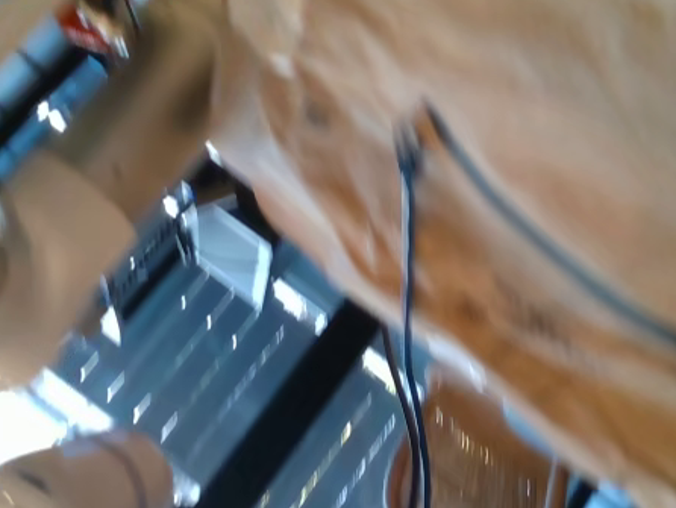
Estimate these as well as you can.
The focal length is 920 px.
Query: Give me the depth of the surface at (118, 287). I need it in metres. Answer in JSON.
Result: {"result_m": 2.08}
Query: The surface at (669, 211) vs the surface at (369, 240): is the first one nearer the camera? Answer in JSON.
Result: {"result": true}
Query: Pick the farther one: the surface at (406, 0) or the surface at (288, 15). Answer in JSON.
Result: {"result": "surface at (288, 15)"}
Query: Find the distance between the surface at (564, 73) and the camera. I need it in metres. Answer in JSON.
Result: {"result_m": 0.37}
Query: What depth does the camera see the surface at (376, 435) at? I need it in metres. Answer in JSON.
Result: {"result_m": 3.53}
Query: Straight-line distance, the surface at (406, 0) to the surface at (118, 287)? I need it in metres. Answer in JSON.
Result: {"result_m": 1.76}
